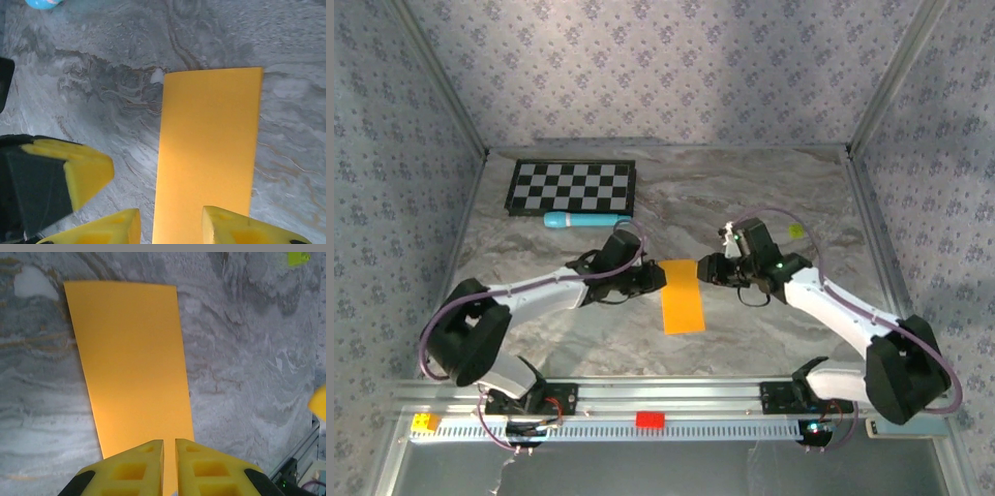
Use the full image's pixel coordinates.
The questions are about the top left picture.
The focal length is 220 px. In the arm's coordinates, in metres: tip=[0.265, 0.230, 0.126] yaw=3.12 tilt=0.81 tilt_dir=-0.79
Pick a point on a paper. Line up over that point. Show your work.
Paper: pixel (207, 157)
Where the gripper would land: (251, 185)
Error right in the picture ~ -0.039 m
Error up in the picture ~ 0.024 m
Picture right, in the arm's axes = (cos(yaw), sin(yaw)) = (cos(3.12), sin(3.12)) = (-1.000, 0.022)
Picture up, in the arm's axes = (-sin(yaw), cos(yaw)) = (-0.022, -1.000)
Move = error right * picture right + error up * picture up = -0.039 * (-1.000, 0.022) + 0.024 * (-0.022, -1.000) = (0.038, -0.025) m
Goal = tip + move = (0.265, 0.230) + (0.038, -0.025) = (0.303, 0.205) m
Length of the move = sqrt(0.038**2 + (-0.025)**2) = 0.045 m
Lined up already (within 0.02 m)? 0.045 >= 0.02, so no
